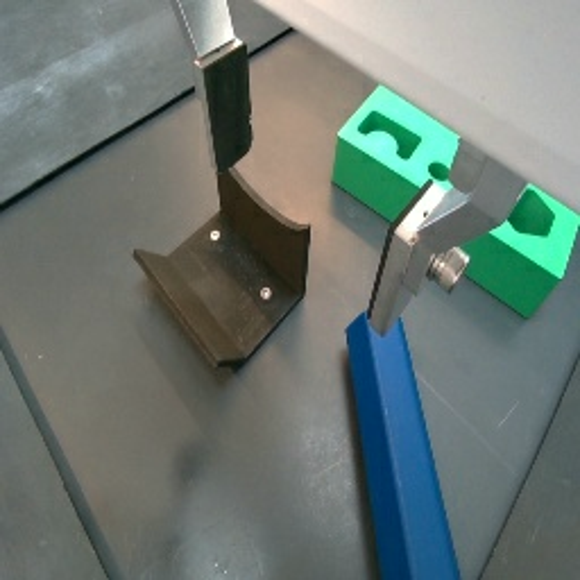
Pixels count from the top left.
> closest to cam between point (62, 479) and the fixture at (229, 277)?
Point (62, 479)
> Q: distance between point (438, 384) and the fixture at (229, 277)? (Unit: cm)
20.3 cm
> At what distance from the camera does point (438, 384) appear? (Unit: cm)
30.6 cm
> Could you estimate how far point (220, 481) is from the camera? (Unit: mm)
268 mm
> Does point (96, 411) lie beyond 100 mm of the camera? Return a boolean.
True
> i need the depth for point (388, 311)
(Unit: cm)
13.0 cm
